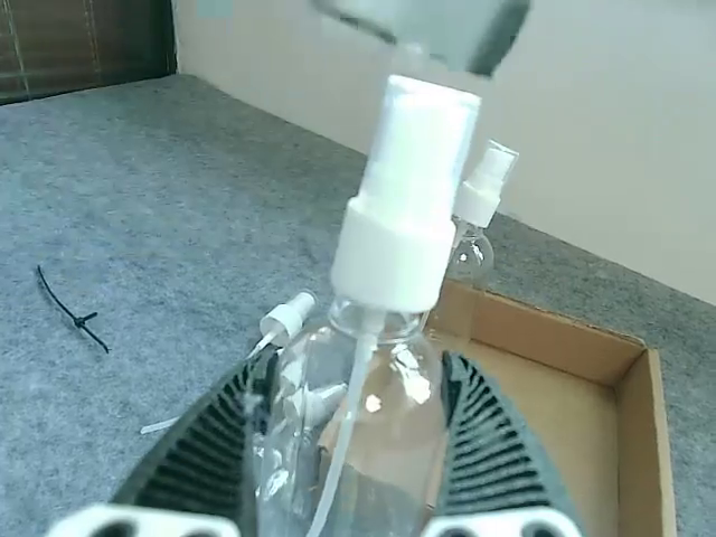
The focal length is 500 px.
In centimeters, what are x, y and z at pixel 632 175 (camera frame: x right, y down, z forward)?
(21.8, -7.8, 42.1)

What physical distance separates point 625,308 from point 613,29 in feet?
0.71

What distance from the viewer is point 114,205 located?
43.4 centimetres

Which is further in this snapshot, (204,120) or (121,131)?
(204,120)

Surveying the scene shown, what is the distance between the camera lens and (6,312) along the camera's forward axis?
32.0 cm

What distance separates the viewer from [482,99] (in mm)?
472

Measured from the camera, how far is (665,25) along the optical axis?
0.36 m

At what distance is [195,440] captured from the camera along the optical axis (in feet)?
0.29

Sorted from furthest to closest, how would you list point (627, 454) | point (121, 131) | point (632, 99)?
point (121, 131), point (632, 99), point (627, 454)

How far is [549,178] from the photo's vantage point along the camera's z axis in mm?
464

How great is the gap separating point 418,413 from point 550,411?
0.743ft

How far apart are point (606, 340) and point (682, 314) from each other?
0.14 metres

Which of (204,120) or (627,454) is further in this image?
(204,120)

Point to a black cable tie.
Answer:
(77, 320)

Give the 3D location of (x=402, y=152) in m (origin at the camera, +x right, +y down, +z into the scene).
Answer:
(0.006, -0.022, 0.095)

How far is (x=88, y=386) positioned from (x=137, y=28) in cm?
56.2

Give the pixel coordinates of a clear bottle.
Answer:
[358, 437]

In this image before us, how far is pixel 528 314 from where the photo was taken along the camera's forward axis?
324 millimetres

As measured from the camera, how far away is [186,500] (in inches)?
3.13
